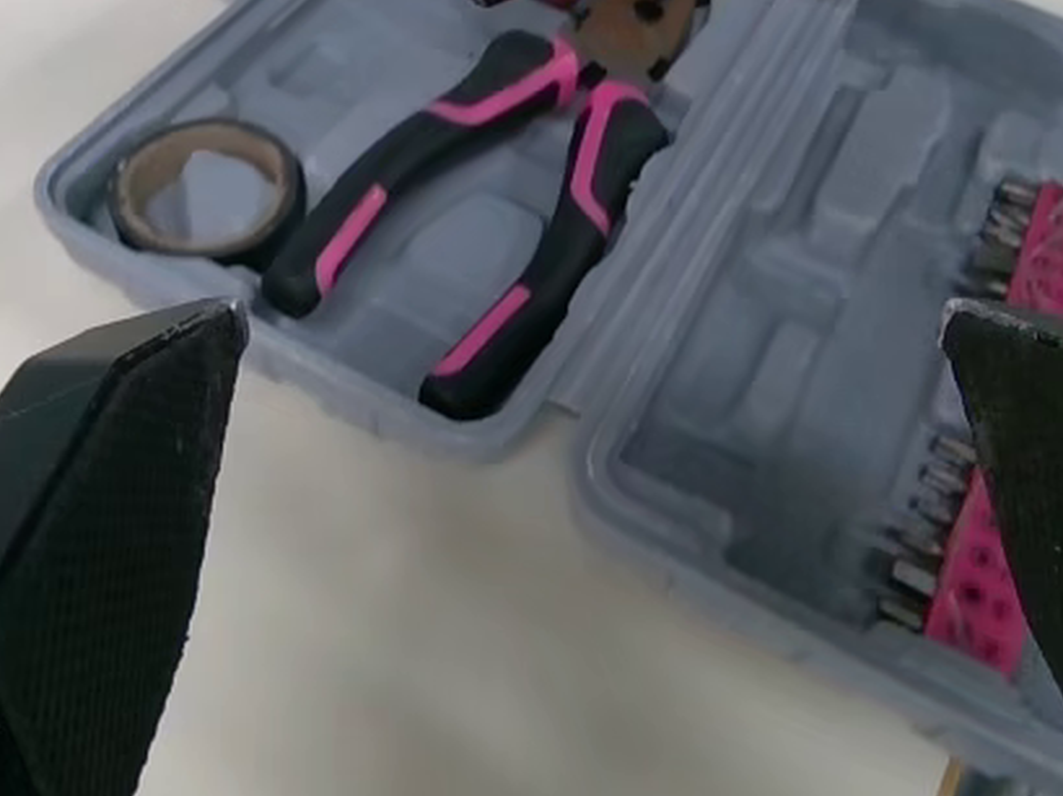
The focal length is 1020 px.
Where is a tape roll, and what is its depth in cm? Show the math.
Pixel: (154, 167)
Endpoints: (115, 172), (304, 206)
Size in the image = √((304 − 115)² + (206 − 172)²) = 192 px
True size ≈ 4.4 cm
Distance from the camera = focal length × true size ÷ size in the image = 1020 × 4.4 ÷ 192 = 23.4 cm
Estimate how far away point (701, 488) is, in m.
0.196
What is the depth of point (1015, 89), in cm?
27.5
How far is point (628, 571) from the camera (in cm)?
19.2
